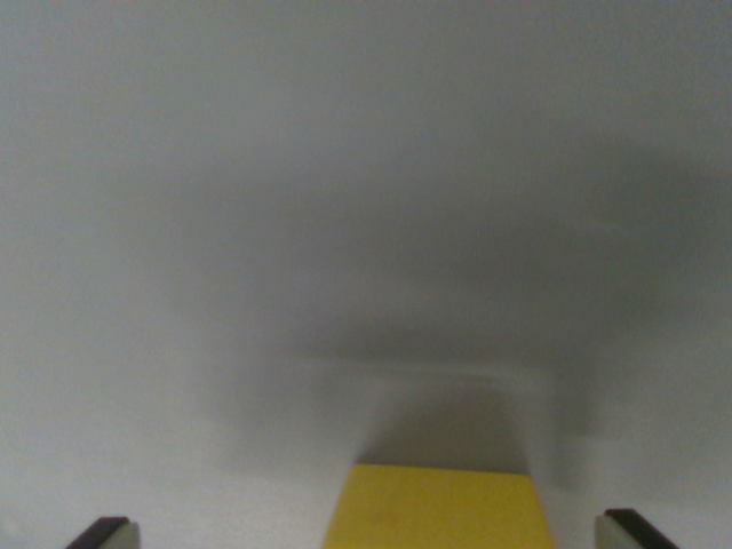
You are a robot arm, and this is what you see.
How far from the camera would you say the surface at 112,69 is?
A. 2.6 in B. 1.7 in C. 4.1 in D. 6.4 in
D. 6.4 in
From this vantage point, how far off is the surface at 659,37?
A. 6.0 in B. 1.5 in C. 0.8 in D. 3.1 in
A. 6.0 in
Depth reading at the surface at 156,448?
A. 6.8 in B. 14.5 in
A. 6.8 in
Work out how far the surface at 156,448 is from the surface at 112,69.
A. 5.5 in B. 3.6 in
B. 3.6 in
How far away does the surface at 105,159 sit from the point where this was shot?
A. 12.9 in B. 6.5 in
B. 6.5 in
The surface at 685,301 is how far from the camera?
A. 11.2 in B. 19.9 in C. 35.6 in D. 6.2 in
D. 6.2 in
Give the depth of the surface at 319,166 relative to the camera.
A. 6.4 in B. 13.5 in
A. 6.4 in
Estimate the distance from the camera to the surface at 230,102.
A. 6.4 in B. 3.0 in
A. 6.4 in
